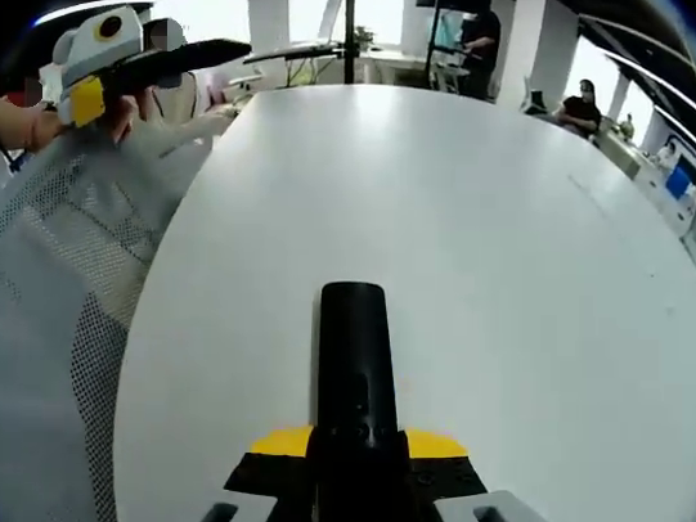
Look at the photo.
Along the camera's viewing axis, the white bench seen at (481, 226) is 9 inches out.
Of the white counter seen at (520, 291) and the spot at pixel (391, 198), the more remote from the camera is the spot at pixel (391, 198).
From the viewpoint of this photo, the slim black remote control seen at (355, 426) is 4 inches away.
Looking through the camera, the spot at pixel (480, 341) is about 6 inches away.
